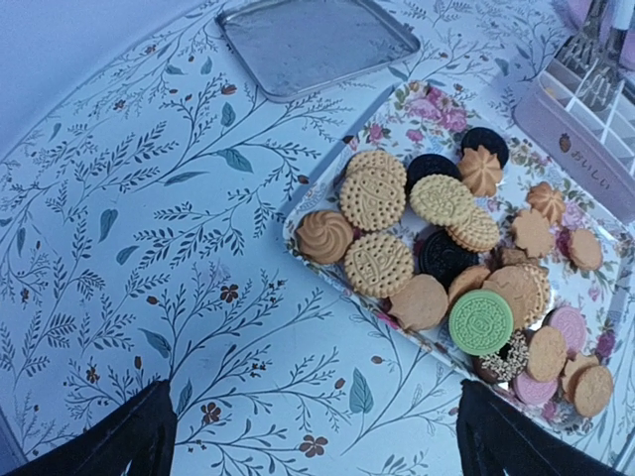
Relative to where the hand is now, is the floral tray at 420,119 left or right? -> Right
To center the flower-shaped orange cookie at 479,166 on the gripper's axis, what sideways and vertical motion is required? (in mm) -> 134 mm to the right; 29 mm up
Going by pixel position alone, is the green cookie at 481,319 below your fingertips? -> No
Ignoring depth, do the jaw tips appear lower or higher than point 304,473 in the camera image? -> Higher
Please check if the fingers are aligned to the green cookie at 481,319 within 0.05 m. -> No
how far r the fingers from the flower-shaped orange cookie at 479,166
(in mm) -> 232 mm
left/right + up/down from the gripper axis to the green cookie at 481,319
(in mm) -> 109 mm to the right; 49 mm down
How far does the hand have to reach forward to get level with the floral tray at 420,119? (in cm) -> 24.8 cm
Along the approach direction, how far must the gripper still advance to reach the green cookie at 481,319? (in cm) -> 9.3 cm
